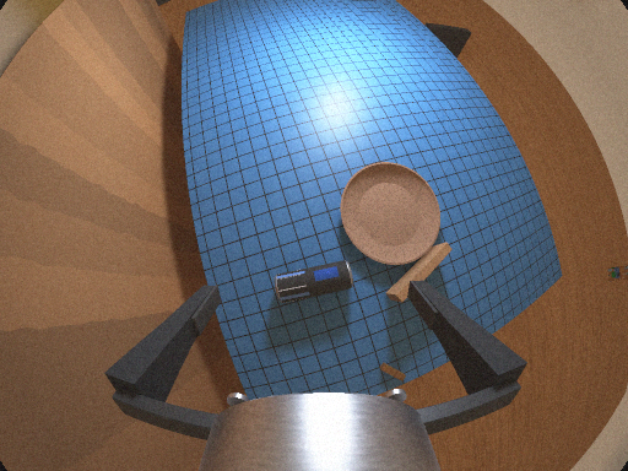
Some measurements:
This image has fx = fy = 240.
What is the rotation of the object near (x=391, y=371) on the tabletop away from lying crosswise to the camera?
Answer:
approx. 34°
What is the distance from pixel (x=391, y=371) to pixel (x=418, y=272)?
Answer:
approx. 0.202 m
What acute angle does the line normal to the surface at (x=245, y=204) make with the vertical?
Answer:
approx. 0°
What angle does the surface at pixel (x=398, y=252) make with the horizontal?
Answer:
approx. 25°
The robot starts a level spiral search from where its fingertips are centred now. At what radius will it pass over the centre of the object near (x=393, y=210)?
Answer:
approx. 0.210 m
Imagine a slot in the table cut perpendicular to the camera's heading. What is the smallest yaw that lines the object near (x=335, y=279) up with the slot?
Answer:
approx. 12°
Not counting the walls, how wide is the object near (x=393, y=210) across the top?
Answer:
approx. 0.206 m
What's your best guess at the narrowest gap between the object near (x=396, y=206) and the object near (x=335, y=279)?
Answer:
approx. 0.032 m
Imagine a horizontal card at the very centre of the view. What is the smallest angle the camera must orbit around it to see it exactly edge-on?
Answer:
approx. 79°
